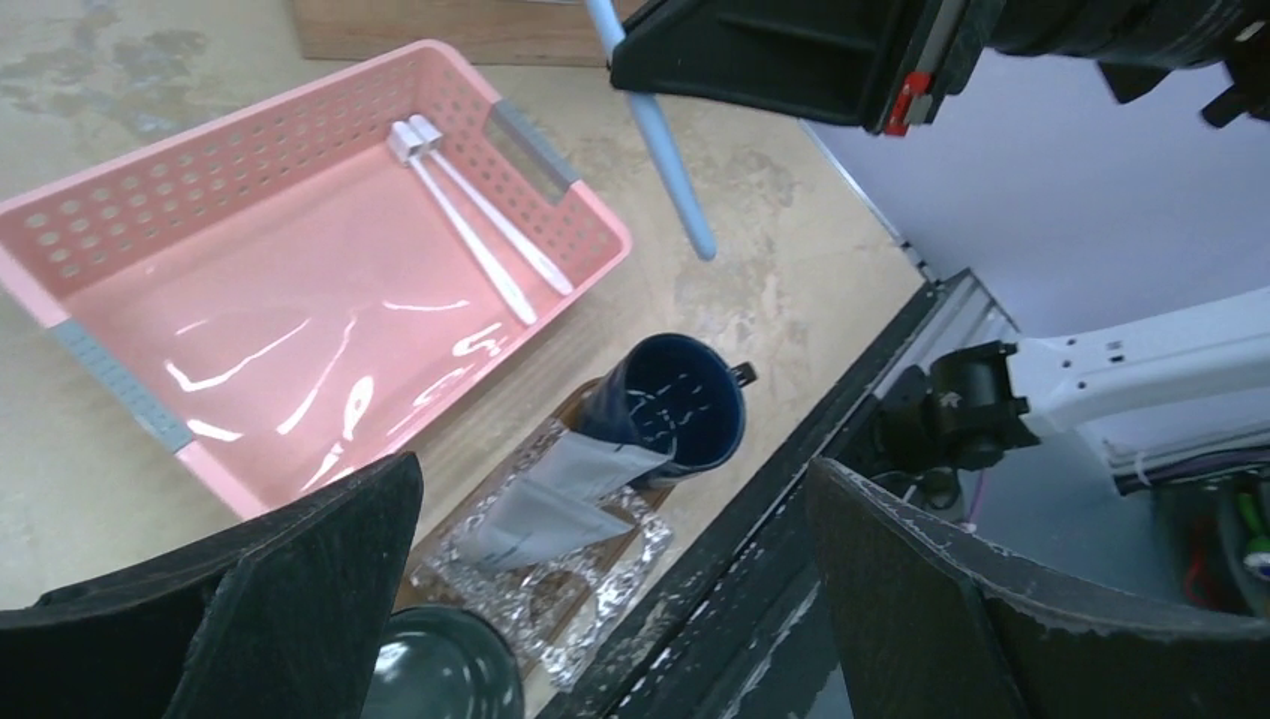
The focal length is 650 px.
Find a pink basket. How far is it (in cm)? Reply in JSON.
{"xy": [244, 268], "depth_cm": 41.9}
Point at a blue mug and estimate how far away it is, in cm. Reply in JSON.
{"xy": [664, 405], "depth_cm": 45.8}
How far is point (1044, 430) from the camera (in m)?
0.470
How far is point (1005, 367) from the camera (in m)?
0.488
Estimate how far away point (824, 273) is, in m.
0.674
